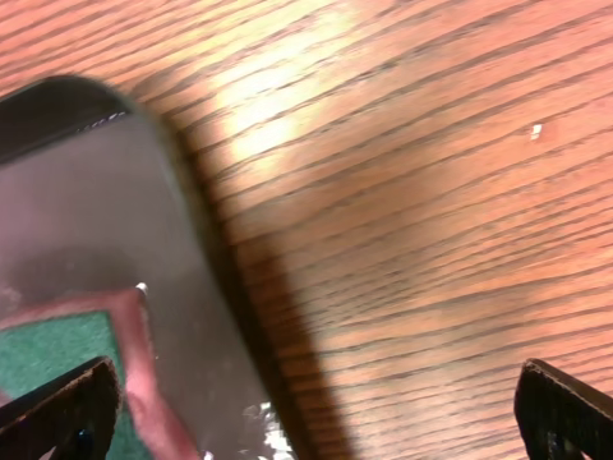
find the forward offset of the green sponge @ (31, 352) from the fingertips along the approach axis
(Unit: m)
0.045 meters

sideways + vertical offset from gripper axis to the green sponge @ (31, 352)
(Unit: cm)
left: 10.4 centimeters, down: 3.2 centimeters

